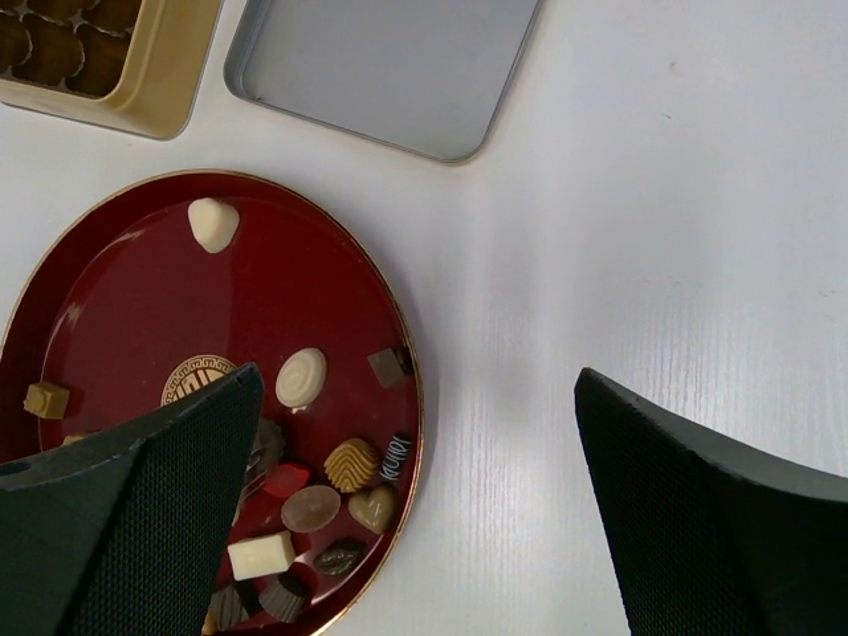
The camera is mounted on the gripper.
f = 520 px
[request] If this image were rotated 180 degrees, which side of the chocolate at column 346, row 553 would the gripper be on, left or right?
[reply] Left.
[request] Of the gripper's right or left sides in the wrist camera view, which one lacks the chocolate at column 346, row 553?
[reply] Right.
